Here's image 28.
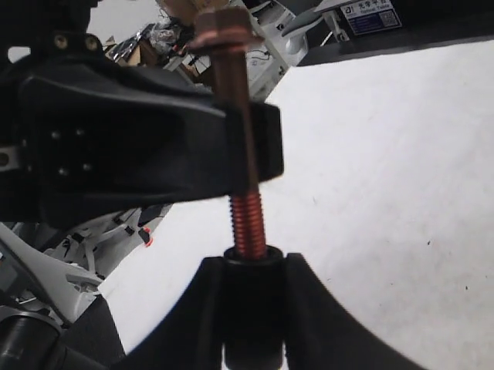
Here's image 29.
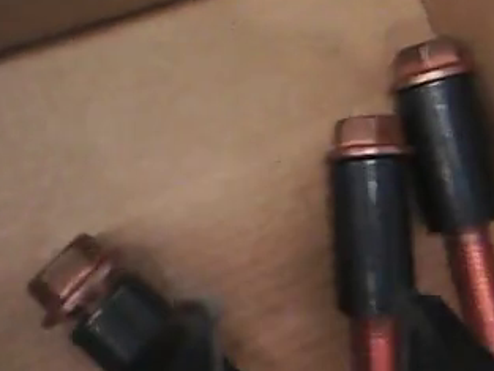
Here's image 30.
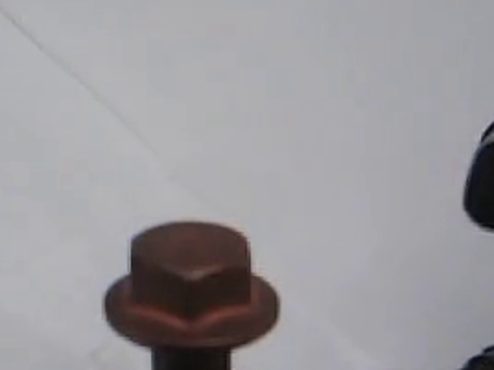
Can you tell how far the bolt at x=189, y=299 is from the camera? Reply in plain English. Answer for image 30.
Close to 0.097 m.
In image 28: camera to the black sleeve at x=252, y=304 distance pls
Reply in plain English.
Maybe 0.102 m.
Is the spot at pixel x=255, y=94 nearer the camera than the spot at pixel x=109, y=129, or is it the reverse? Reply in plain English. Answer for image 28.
That's the spot at pixel x=109, y=129.
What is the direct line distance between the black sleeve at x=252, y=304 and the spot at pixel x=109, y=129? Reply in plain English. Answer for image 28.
I'd say 0.069 m.
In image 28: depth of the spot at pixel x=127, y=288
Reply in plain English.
Around 0.629 m.
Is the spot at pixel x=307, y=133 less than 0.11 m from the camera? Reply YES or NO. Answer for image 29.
NO
